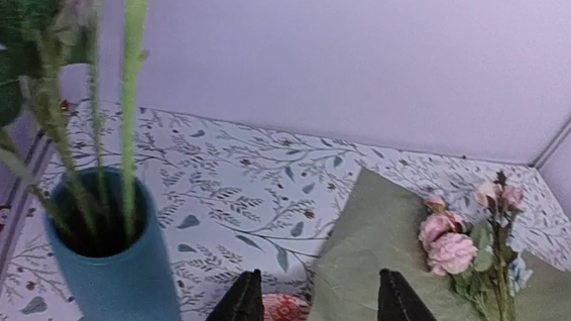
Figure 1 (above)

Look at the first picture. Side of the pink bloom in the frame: right.
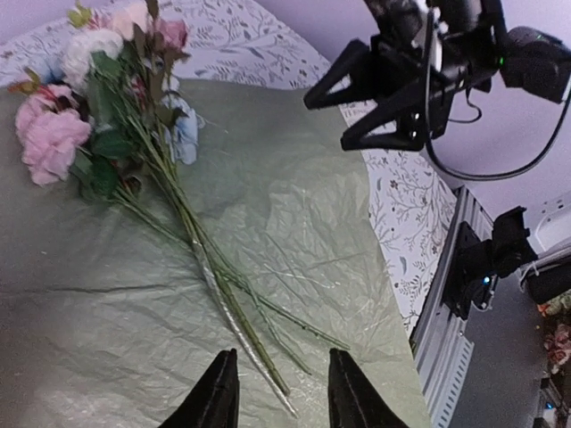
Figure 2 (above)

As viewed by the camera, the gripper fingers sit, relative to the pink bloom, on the right.
